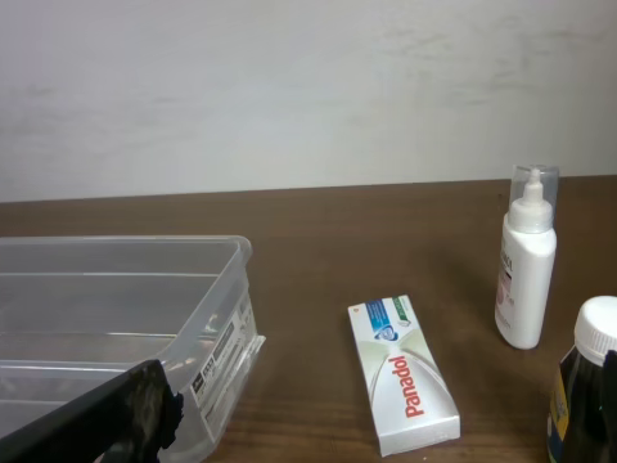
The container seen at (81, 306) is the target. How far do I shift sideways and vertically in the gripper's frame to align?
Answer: left: 25.2 cm, then down: 14.0 cm
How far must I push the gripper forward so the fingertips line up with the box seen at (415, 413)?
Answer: 11.4 cm
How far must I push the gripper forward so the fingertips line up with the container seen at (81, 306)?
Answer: 22.7 cm
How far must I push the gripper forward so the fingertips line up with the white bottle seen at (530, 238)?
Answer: 18.3 cm
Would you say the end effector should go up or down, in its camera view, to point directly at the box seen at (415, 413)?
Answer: down
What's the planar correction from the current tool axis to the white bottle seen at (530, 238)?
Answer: right: 10.8 cm, then down: 5.1 cm
